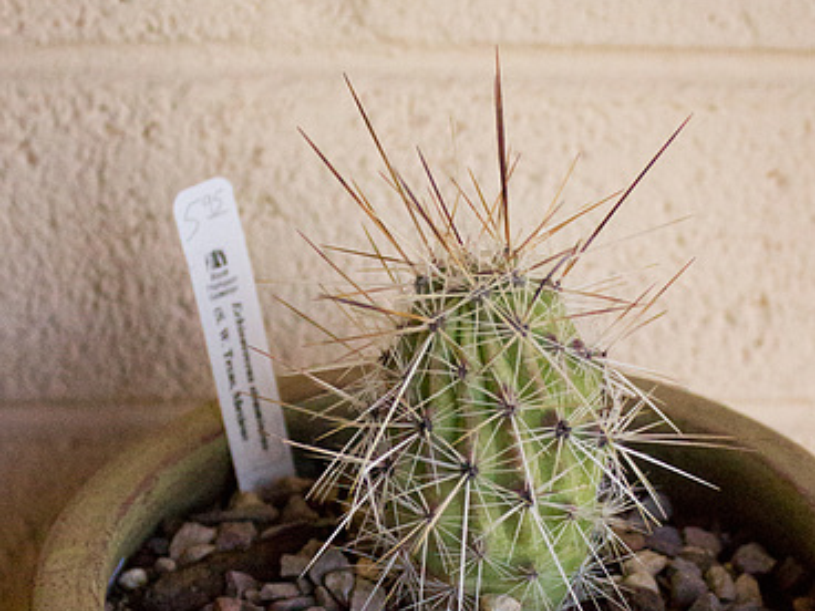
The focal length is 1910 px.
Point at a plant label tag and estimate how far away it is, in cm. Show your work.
Pixel: (233, 333)
Edge pixels: (200, 182), (266, 483)
Apparent size = sqrt((266 - 200)**2 + (483 - 182)**2) = 308 px
Real size ~ 9.8 cm
Depth = focal length * real size / apparent size = 1910 * 9.8 / 308 = 60.8 cm
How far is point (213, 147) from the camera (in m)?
0.660
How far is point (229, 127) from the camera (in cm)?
65.7
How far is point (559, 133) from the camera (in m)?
0.668
